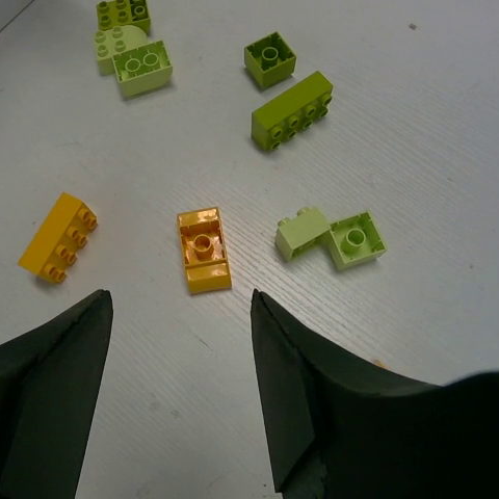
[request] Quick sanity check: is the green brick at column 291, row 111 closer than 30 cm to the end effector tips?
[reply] Yes.
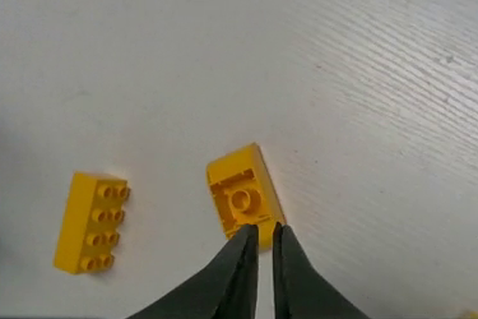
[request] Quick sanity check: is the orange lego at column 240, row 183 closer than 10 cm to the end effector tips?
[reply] No.
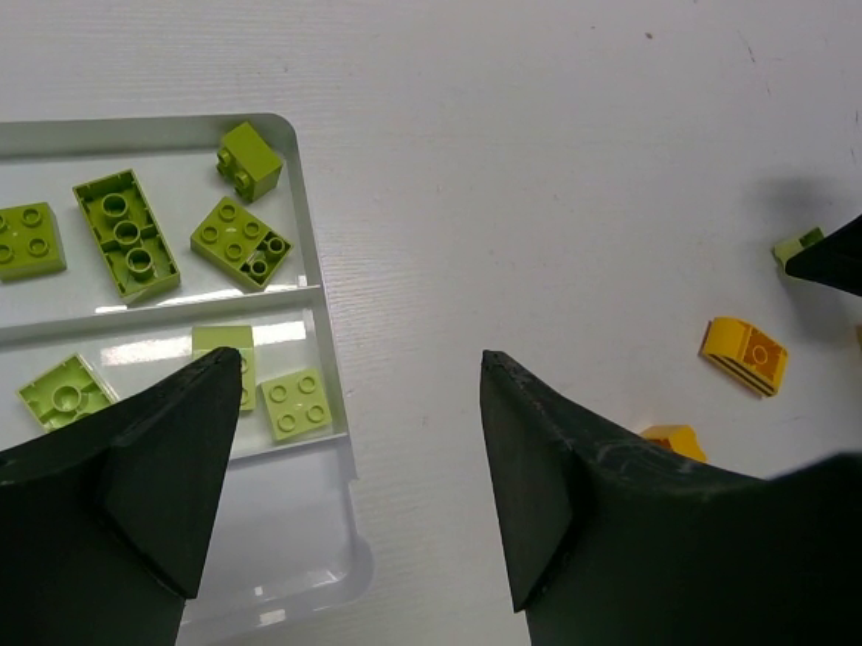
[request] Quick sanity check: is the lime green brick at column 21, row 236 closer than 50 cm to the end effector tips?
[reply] Yes.
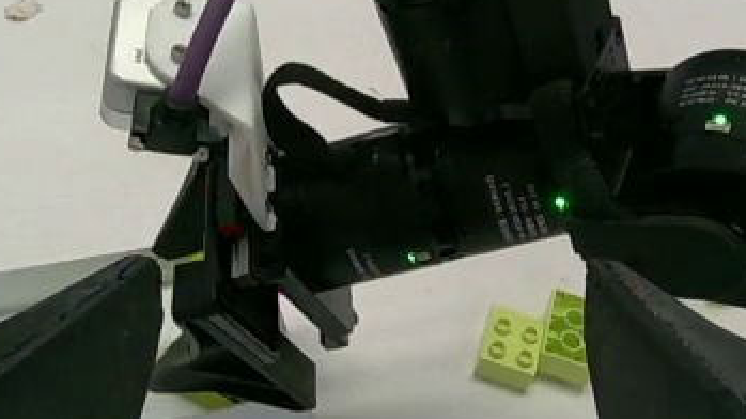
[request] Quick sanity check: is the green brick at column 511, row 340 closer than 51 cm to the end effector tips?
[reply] Yes.
